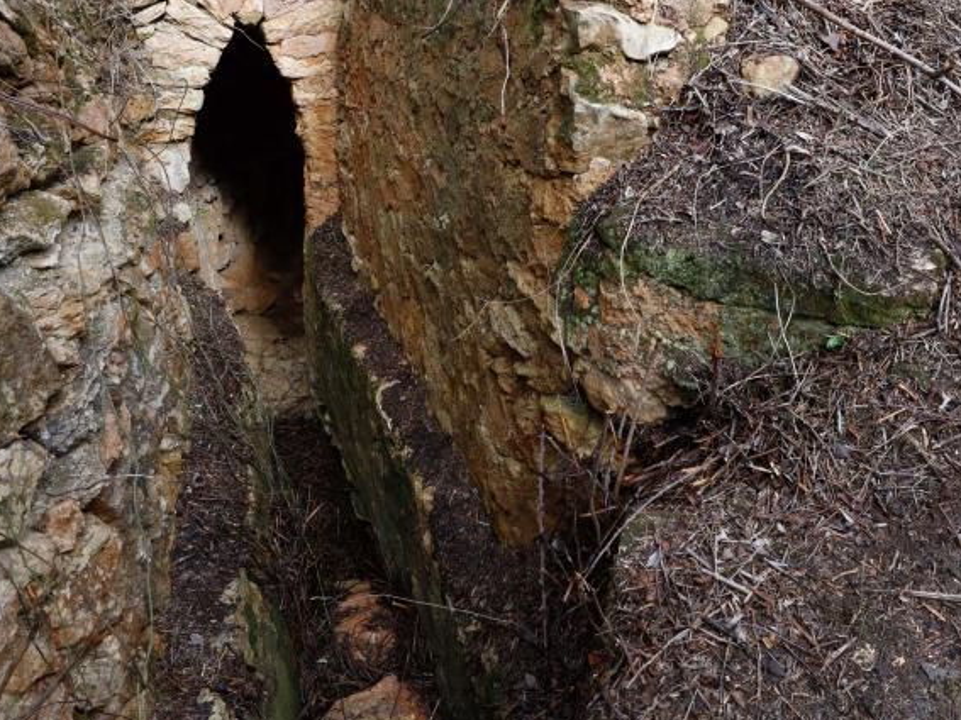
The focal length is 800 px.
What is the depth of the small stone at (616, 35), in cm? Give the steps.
Endpoints: (564, 11), (682, 38)
Actual size ≈ 37.2 cm
Size in pixels = √((682 − 564)² + (38 − 11)²) = 121 px
Distance from the camera = focal length × actual size ÷ size in pixels = 800 × 37.2 ÷ 121 = 246.0 cm
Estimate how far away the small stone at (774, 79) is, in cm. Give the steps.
Endpoints: (741, 73), (799, 73)
Actual size ≈ 18.6 cm
Size in pixels = 799 − 741 = 58 px
Distance from the camera = focal length × actual size ÷ size in pixels = 800 × 18.6 ÷ 58 = 256.6 cm
